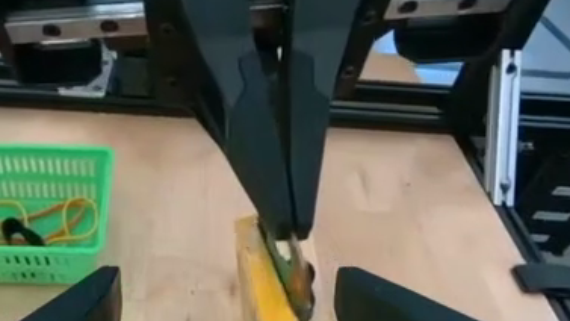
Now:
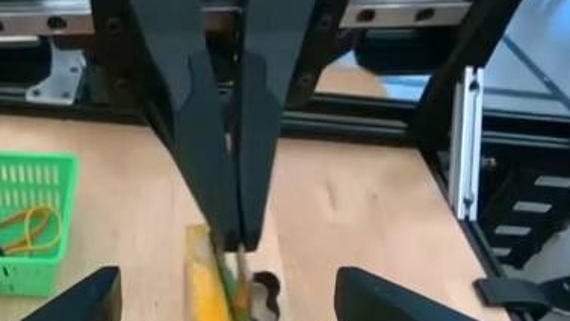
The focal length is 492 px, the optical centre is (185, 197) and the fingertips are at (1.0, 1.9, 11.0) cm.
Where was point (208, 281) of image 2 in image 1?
[262, 268]
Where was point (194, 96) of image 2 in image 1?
[245, 95]
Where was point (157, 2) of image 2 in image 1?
[209, 7]
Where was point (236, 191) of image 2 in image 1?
[288, 185]
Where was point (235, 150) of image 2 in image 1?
[285, 146]
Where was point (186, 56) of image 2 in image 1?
[237, 57]
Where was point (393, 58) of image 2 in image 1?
[434, 46]
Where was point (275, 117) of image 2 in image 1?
[324, 114]
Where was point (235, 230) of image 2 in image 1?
[287, 221]
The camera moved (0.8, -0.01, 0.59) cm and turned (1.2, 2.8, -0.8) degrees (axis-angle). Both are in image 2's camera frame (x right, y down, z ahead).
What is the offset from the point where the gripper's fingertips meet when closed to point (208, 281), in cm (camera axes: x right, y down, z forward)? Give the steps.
Same point in image 1: (262, 268)
Lens distortion: small
With the camera's turn undone = (262, 268) rotated by (-1.2, -2.8, 0.8) degrees = (237, 279)
Parallax in x = 237 − 208 = 29 px
Pixels from centre = 237 − 185 = 52 px
Depth = (focal length × move right − pixels from centre × move ahead) ÷ parallax = (492 × 0.8 − 52 × 0.59) ÷ 29 = (393.6 − 30.68) ÷ 29 = 362.92 ÷ 29 = 12.5 cm
Right of the camera = (x − centre x) × depth ÷ focal length = (208 − 185) × 12.5 ÷ 492 = 0.6 cm
Down from the camera = (y − centre y) × depth ÷ focal length = (281 − 197) × 12.5 ÷ 492 = 2.1 cm
Offset = (right, down, depth) − fingertips = (0.6, 2.1, 12.5) − (1.0, 1.9, 11.0) = (-0.4, 0.2, 1.5) cm
Would the fingertips close on that exact spot? maybe
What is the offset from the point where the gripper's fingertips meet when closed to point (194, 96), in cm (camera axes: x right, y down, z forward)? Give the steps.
Same point in image 1: (245, 95)
Lens distortion: small
With the camera's turn undone = (245, 95) rotated by (-1.2, -2.8, 0.8) degrees = (222, 107)
Parallax in x = 222 − 194 = 28 px
Pixels from centre = 222 − 185 = 37 px
Depth = (focal length × move right − pixels from centre × move ahead) ÷ parallax = (492 × 0.8 − 37 × 0.59) ÷ 28 = (393.6 − 21.83) ÷ 28 = 371.77 ÷ 28 = 13.3 cm
Right of the camera = (x − centre x) × depth ÷ focal length = (194 − 185) × 13.3 ÷ 492 = 0.2 cm
Down from the camera = (y − centre y) × depth ÷ focal length = (96 − 197) × 13.3 ÷ 492 = -2.7 cm
Offset = (right, down, depth) − fingertips = (0.2, -2.7, 13.3) − (1.0, 1.9, 11.0) = (-0.8, -4.6, 2.3) cm
Would the fingertips close on that exact spot? no
